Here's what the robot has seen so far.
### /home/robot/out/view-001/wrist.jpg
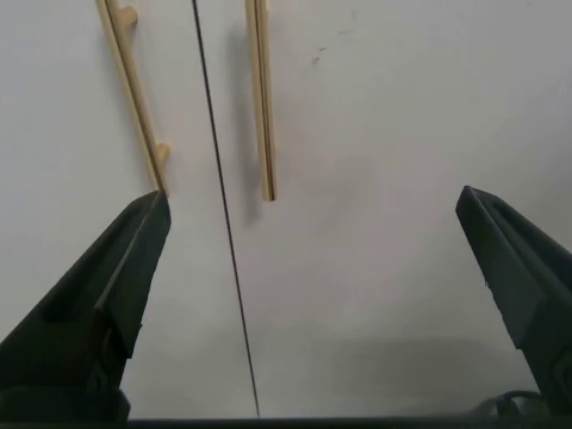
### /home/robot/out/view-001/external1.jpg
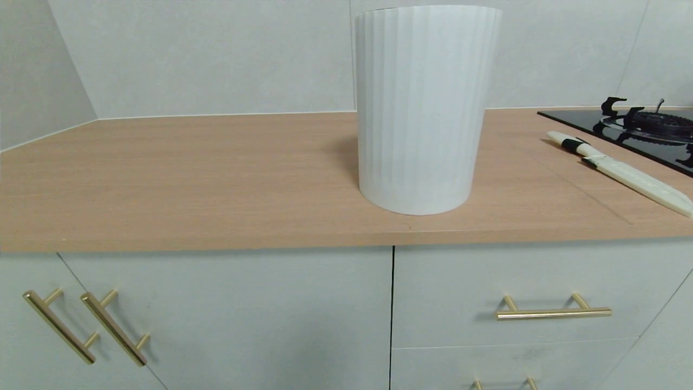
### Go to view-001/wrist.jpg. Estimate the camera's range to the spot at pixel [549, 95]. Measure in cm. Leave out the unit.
25

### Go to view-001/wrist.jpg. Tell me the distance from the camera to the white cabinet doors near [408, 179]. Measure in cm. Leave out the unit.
30

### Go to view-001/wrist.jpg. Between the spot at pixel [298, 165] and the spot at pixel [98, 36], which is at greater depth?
spot at pixel [298, 165]

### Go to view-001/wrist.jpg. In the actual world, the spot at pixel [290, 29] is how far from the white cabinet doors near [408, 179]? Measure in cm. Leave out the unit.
14

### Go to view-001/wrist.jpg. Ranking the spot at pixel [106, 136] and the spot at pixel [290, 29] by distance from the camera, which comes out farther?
spot at pixel [106, 136]

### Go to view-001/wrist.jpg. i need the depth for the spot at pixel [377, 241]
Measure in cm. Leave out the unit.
34

